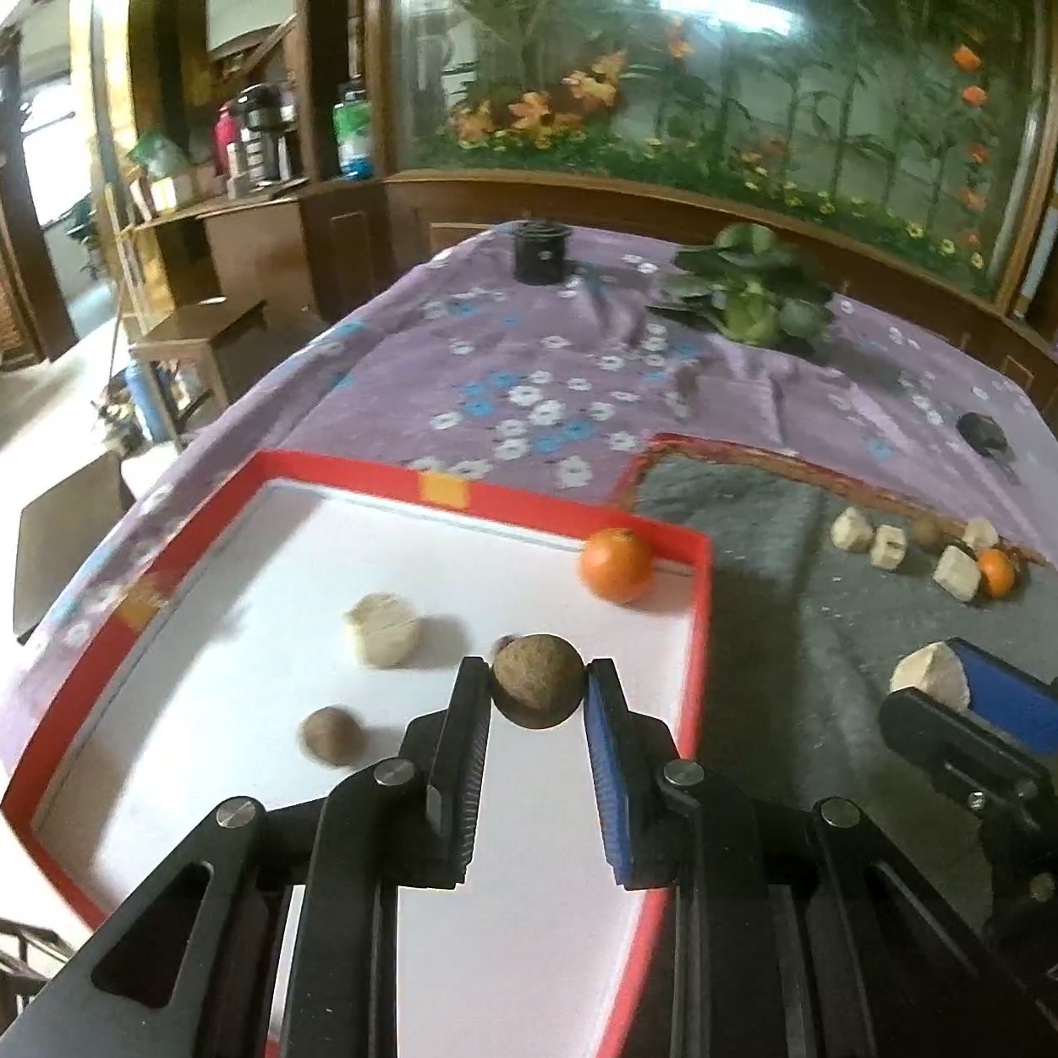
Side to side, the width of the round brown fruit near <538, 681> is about 21 mm.
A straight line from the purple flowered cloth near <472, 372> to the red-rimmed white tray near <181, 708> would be 309 mm long.
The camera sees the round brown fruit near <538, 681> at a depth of 110 mm.
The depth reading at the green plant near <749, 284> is 400 mm.
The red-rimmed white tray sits 189 mm from the camera.
